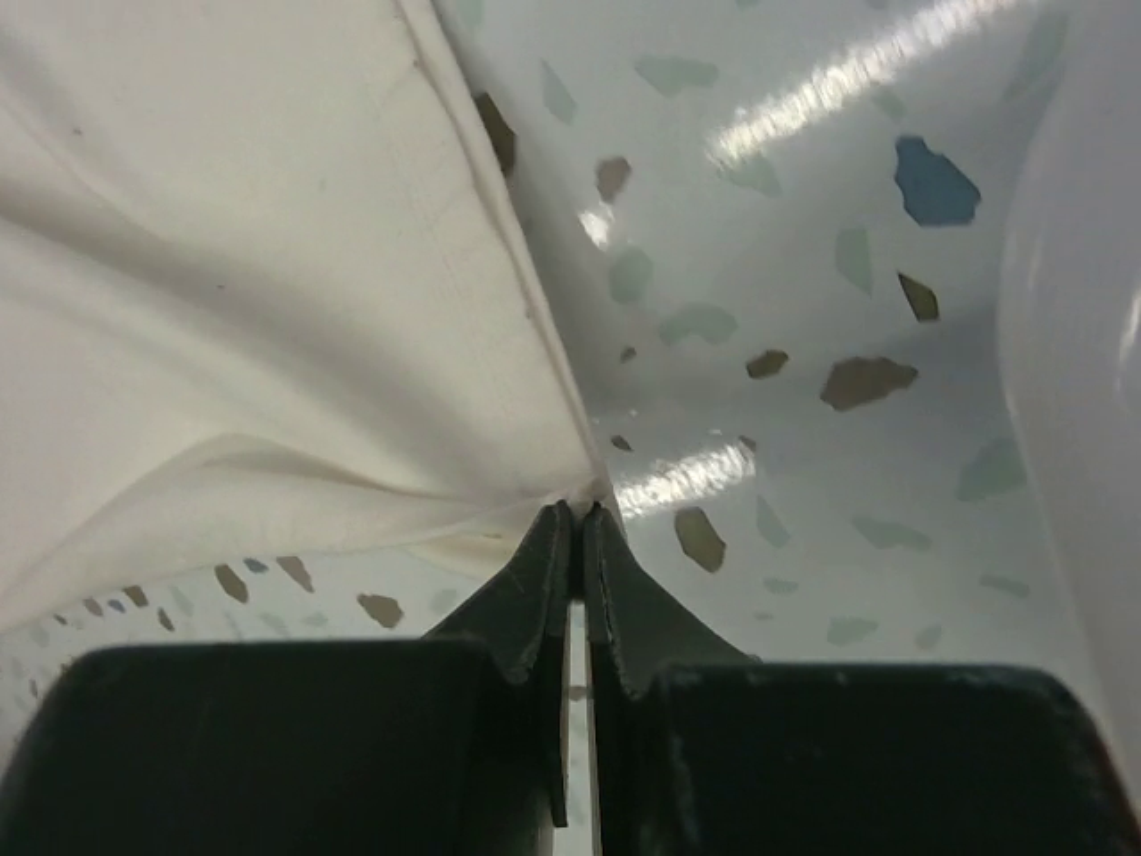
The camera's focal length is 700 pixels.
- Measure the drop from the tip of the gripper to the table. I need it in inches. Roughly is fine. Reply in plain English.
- The fingertips are 2 inches off the table.
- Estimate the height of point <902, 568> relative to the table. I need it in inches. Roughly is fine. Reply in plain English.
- Measured up from the table, point <902, 568> is at 0 inches.
